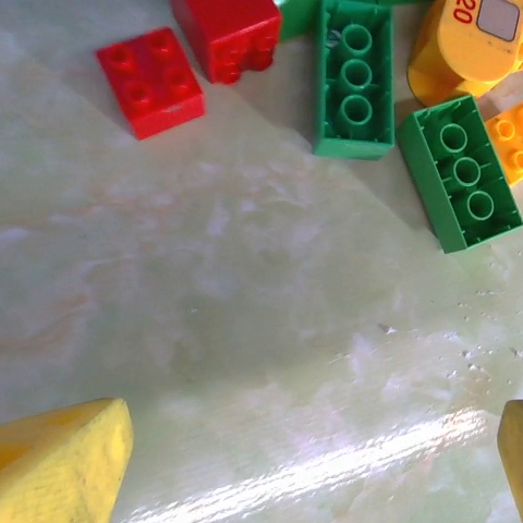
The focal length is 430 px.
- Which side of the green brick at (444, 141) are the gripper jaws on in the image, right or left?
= left
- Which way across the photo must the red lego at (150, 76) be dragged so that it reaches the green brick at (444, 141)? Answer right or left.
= right
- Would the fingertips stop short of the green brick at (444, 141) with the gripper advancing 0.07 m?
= Yes.
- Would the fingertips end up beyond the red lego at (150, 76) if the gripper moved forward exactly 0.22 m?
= Yes.
